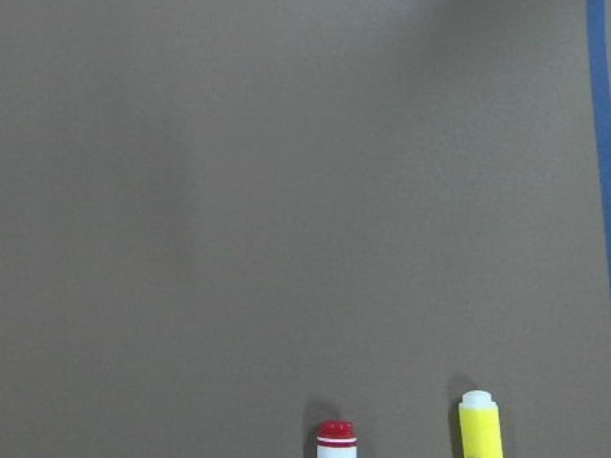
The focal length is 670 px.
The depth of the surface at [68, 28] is 285 mm.
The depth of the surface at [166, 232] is 281 mm.
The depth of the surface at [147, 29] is 292 mm.
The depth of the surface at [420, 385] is 293 mm.
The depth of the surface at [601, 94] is 333 mm.
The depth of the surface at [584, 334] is 312 mm.
